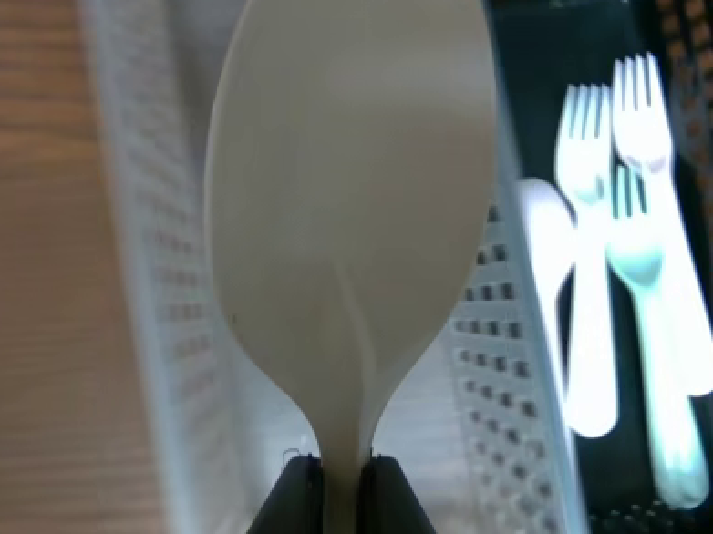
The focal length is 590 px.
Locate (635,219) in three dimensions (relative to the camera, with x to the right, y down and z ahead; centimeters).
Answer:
(12.8, -2.2, 27.7)

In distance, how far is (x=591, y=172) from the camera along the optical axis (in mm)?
279

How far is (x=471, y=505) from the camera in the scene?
0.275 m

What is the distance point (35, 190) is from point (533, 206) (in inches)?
9.01

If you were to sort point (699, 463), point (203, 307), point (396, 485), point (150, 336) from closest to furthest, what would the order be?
point (396, 485)
point (150, 336)
point (203, 307)
point (699, 463)

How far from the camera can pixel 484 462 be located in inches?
10.16

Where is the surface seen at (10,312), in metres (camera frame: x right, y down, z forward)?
(-0.157, 0.021, 0.261)

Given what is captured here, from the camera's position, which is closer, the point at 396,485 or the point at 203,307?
the point at 396,485

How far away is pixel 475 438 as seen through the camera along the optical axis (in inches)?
10.39

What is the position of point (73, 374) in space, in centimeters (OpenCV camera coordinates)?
(-12.8, 4.9, 26.2)

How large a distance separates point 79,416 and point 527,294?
0.202m

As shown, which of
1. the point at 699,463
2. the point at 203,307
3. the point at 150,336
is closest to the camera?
the point at 150,336

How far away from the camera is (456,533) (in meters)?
0.274

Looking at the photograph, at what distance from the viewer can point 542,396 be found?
0.190 meters

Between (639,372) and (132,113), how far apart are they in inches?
9.61

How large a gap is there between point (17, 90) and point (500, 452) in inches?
10.51

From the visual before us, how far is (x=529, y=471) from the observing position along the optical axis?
0.685 ft

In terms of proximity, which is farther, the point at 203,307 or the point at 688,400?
the point at 688,400

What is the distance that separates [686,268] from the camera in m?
0.276

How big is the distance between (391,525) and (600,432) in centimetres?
23.5

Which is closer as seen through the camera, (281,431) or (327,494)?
(327,494)

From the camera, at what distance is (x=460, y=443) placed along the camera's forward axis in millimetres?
276

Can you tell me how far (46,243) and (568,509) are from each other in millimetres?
239
